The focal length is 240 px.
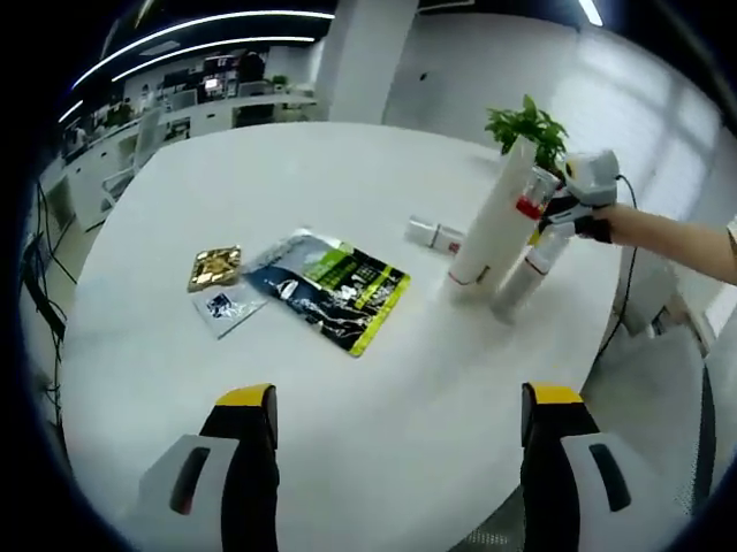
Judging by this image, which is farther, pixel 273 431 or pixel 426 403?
pixel 426 403

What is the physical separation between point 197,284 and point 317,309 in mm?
141

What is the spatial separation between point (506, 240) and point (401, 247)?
0.137 m

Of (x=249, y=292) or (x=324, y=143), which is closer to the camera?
(x=249, y=292)

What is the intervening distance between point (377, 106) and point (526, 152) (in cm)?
295.2

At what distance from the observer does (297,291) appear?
0.737 ft

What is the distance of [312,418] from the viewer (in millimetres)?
152

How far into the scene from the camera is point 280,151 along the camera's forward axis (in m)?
0.497

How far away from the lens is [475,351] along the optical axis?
0.752 feet

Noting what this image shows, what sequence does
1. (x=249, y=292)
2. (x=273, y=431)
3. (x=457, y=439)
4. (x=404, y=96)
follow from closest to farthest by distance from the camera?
(x=273, y=431) → (x=457, y=439) → (x=249, y=292) → (x=404, y=96)

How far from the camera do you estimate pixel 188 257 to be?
21.8cm

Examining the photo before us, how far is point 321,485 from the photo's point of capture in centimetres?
11.7

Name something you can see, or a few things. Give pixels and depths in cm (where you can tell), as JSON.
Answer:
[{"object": "round white table", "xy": [347, 161], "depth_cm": 51.2}, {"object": "smaller clear bottle", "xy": [527, 270]}, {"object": "small clear bottle", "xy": [435, 234]}, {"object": "tall white tube", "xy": [493, 219], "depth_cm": 19.2}, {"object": "green plant", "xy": [526, 123], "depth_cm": 72.0}, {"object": "small sachet", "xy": [227, 307], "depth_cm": 19.2}]

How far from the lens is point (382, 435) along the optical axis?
0.156 meters

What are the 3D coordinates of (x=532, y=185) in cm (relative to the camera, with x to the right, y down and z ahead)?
(13.6, -9.5, 19.6)

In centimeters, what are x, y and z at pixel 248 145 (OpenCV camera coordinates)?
(-40.1, -38.2, 50.7)

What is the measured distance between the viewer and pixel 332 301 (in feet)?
0.746

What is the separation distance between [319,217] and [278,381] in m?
0.234
